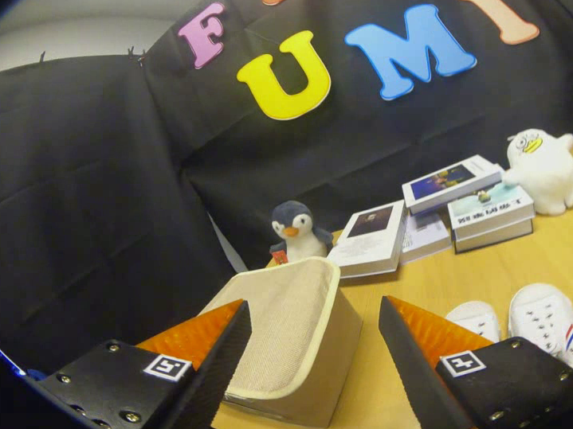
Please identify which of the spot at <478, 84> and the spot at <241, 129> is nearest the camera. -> spot at <478, 84>
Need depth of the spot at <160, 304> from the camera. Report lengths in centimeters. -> 87.1
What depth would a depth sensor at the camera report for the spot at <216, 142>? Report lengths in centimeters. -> 105.1
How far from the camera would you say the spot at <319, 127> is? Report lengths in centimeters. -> 85.7
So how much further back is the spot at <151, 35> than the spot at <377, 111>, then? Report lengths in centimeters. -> 37.2
